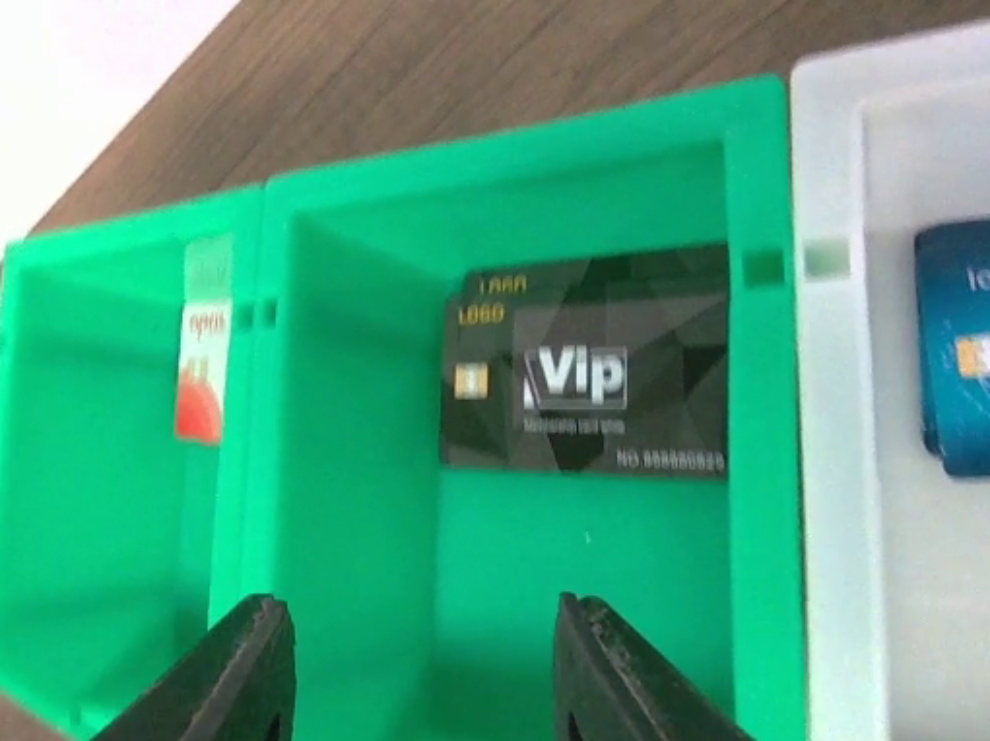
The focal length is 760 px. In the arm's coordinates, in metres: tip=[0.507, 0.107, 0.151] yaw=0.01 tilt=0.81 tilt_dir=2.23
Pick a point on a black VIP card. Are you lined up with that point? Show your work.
Black VIP card: at (591, 369)
Where the gripper would land, going straight down: (681, 572)
Error right in the picture ≈ -0.018 m
Error up in the picture ≈ 0.055 m
Picture right, in the arm's axes = (cos(yaw), sin(yaw)) = (cos(0.01), sin(0.01)) = (1.000, 0.010)
Picture up, in the arm's axes = (-sin(yaw), cos(yaw)) = (-0.010, 1.000)
Move = error right × picture right + error up × picture up = -0.018 × (1.000, 0.010) + 0.055 × (-0.010, 1.000) = (-0.019, 0.055) m
New position = tip + move = (0.507, 0.107) + (-0.019, 0.055) = (0.488, 0.162) m
Distance to move = √((-0.019)² + 0.055²) = 0.058 m
Lined up (within 0.02 m)? 0.058 ≥ 0.02, so no
